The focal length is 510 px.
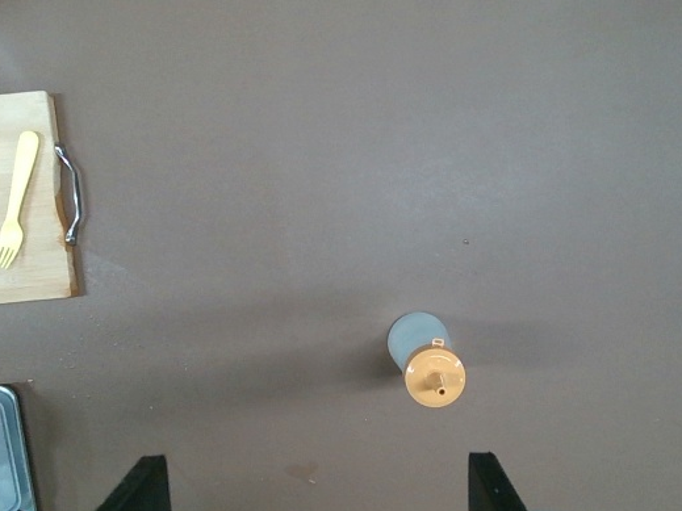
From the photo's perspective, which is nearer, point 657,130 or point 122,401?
point 657,130

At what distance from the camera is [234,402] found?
609 millimetres

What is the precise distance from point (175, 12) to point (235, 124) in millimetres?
144

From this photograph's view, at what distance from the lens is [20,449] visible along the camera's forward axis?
0.597 meters

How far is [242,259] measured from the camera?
602 millimetres

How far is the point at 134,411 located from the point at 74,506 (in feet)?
0.481

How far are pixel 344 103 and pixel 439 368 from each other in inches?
12.67

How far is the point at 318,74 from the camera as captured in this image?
1.930ft

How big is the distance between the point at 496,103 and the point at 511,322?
253mm

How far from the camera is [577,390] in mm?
588

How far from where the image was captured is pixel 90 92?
602mm

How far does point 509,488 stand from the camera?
12.2 cm

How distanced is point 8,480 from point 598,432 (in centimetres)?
69.9

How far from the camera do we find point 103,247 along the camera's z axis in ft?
1.998

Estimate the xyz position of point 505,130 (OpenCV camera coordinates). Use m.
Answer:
(0.188, -0.142, 0.580)

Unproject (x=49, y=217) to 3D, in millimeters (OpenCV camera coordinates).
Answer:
(-336, -44, 593)

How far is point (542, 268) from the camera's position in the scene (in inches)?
23.01

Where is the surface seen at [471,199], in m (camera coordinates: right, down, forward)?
(0.150, -0.065, 0.585)

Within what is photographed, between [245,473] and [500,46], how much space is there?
0.585 meters
